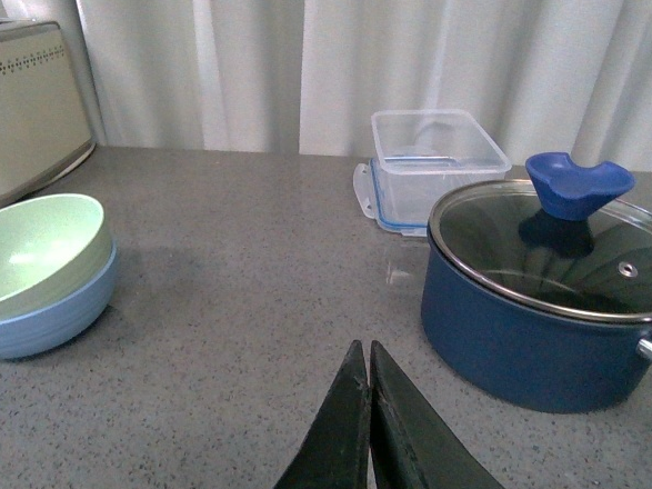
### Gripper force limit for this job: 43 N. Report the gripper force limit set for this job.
The gripper force limit is 43 N.

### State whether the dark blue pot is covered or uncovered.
The pot is covered with a glass lid.

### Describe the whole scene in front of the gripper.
A speckled grey surface holds a stack of bowls on the left, a clear plastic container towards the back, and a dark blue pot on the right. A cream-coloured object stands at the back left, and a pale curtain hangs behind everything. The dark tips of the gripper reach in from the bottom of the view.

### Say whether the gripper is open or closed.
Closed, or nearly so

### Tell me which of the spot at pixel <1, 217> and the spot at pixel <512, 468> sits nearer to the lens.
spot at pixel <512, 468>

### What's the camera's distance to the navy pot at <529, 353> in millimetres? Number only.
257

